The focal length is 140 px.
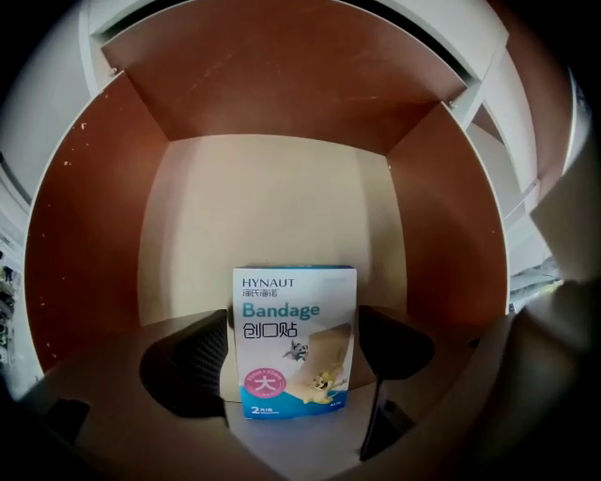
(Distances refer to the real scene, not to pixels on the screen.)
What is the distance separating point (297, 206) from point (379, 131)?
0.12 meters

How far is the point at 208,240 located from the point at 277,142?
0.12 meters

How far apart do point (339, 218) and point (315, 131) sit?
3.80 inches

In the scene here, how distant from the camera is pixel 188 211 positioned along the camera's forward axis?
0.11m

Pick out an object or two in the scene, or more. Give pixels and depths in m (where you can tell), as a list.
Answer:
- open brown drawer (84, 244)
- small bandage box (294, 343): 0.089 m

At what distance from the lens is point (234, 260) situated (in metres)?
0.11

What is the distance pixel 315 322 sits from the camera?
0.09m

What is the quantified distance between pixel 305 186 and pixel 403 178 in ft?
0.37

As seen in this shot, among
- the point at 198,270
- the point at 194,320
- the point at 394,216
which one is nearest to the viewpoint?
the point at 194,320

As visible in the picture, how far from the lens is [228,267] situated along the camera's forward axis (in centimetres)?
10.5

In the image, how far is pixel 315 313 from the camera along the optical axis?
0.09 meters

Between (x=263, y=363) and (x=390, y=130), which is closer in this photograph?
(x=263, y=363)

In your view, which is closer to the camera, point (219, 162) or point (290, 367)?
point (290, 367)

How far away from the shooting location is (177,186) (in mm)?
106

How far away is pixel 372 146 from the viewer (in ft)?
0.46

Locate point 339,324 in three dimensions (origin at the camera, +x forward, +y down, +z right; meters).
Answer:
(0.095, 0.061, 0.029)

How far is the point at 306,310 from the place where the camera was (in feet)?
0.31

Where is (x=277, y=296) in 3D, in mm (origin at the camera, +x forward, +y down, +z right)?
(93, 37, -15)
